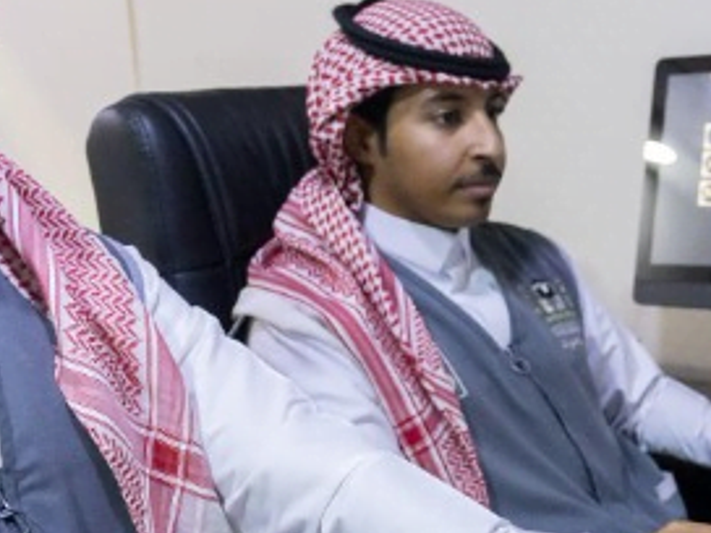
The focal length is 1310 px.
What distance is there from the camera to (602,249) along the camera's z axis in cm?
240

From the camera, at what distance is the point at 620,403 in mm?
2001

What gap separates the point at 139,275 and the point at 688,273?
938 mm

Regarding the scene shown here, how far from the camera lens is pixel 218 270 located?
72.0 inches

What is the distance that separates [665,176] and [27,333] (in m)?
1.11

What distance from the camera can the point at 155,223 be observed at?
1.78 metres

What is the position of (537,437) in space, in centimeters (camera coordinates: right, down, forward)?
(25, 23, 178)

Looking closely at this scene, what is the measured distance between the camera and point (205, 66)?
2943mm

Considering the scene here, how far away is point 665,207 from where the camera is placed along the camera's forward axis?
1989 mm

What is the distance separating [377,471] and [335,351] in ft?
1.56

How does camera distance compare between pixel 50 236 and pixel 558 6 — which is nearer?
pixel 50 236

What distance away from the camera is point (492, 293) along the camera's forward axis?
74.5 inches

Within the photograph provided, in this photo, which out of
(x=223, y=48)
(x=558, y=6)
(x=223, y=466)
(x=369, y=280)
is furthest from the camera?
(x=223, y=48)

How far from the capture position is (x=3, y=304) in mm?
1212

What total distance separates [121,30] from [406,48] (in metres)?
1.47

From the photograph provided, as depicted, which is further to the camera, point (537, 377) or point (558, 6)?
point (558, 6)

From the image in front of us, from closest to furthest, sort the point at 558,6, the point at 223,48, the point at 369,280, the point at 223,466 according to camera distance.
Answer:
the point at 223,466 < the point at 369,280 < the point at 558,6 < the point at 223,48

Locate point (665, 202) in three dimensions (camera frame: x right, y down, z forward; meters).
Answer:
(0.47, -0.10, 1.99)

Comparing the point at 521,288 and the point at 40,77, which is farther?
the point at 40,77

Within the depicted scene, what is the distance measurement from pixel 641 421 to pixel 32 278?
3.45 ft

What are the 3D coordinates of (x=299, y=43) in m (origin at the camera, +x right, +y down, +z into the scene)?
(-0.10, -0.45, 2.77)

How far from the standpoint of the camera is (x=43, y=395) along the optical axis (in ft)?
3.78

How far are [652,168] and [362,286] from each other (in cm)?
56
